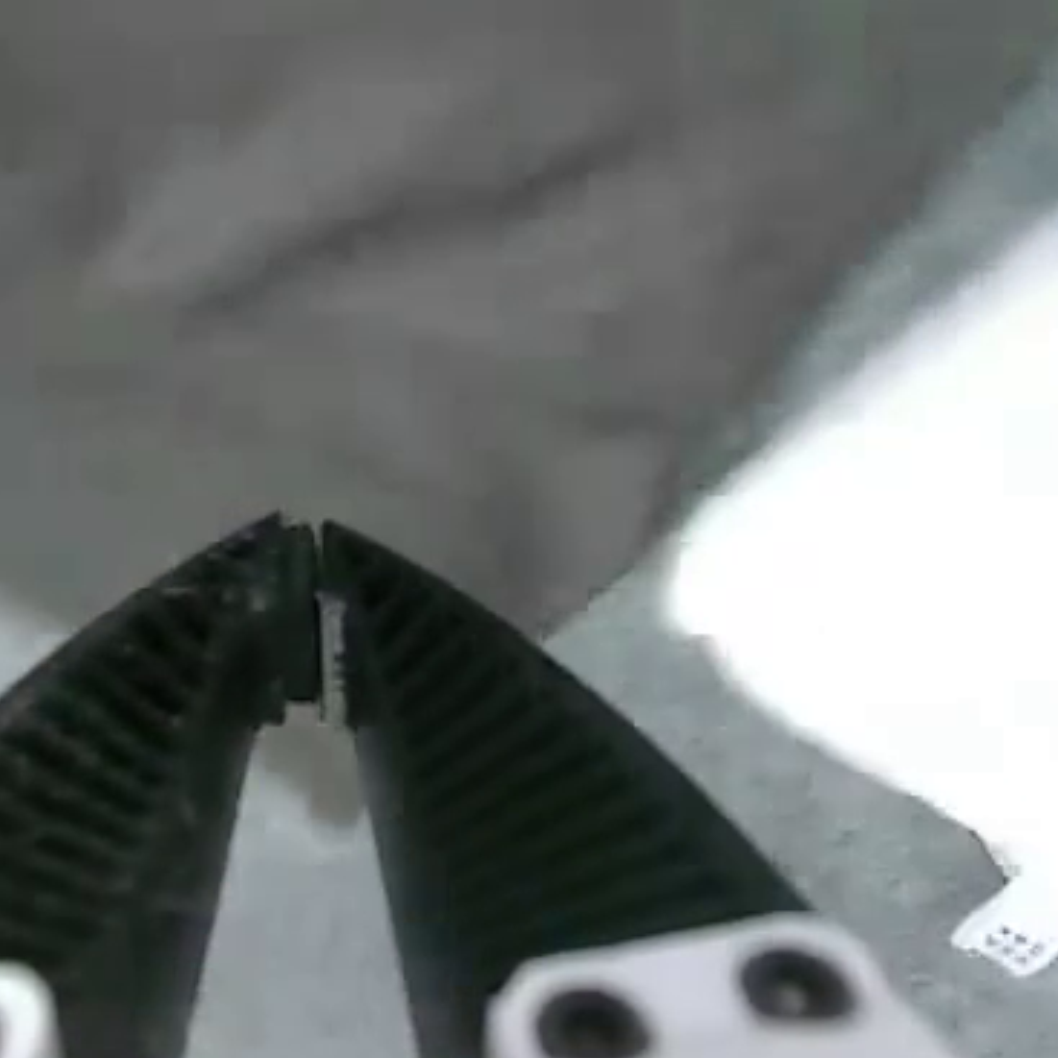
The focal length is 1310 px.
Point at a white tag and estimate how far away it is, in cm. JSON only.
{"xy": [1010, 929], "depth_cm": 21.8}
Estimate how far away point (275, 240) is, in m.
0.192
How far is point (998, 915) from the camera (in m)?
0.217
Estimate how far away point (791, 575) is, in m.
0.189
